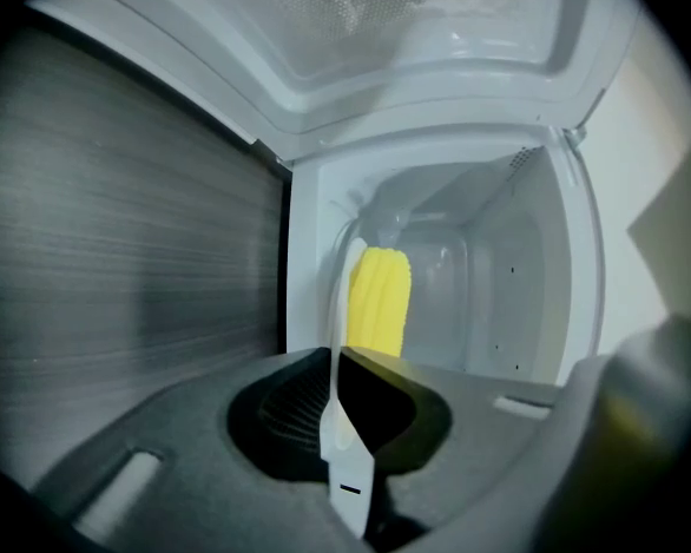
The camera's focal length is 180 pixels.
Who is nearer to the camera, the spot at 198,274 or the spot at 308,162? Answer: the spot at 198,274
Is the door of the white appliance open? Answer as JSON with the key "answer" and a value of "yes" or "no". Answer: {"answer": "yes"}
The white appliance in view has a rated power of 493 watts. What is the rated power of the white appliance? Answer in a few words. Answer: 493 watts
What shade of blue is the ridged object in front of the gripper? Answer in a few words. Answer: It's yellow, not blue
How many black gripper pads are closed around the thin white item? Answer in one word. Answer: Two
